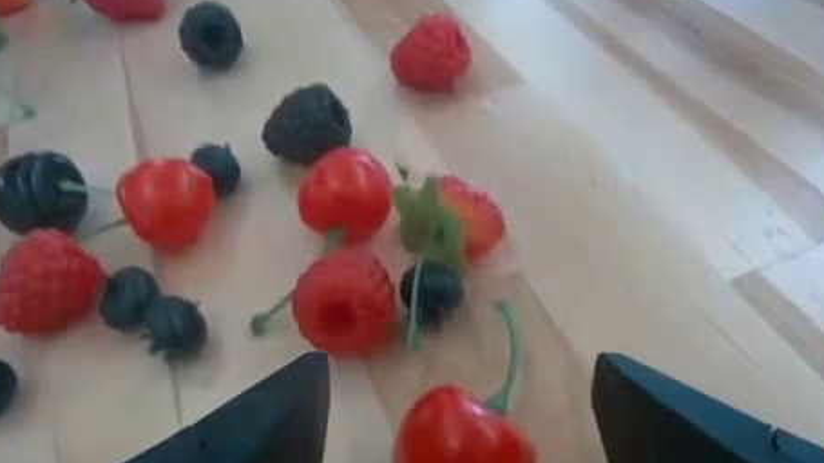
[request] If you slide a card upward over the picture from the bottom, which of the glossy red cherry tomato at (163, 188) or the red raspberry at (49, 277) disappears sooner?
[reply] The red raspberry.
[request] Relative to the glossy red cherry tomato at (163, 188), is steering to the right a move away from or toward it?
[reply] Away from.
